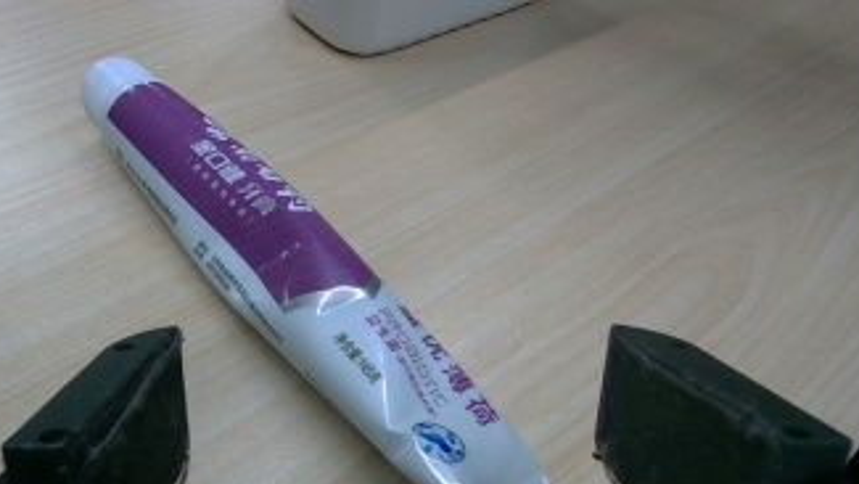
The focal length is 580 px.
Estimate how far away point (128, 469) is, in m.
0.076
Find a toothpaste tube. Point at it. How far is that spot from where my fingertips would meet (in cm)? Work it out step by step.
Where the fingertips would meet: pixel (397, 355), depth ~ 11.4 cm
Toothpaste tube: pixel (273, 257), depth ~ 15.8 cm
Ahead = object depth - fingertip depth = 15.8 - 11.4 = 4.4 cm
Right of the fingertips ~ -3.0 cm
Down from the fingertips ~ -2.4 cm
Straight-line distance = sqrt(ahead**2 + right**2 + down**2) = sqrt(4.4**2 + (-3.0)**2 + (-2.4)**2) = 5.8 cm
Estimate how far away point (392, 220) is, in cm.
20.3
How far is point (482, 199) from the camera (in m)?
0.213
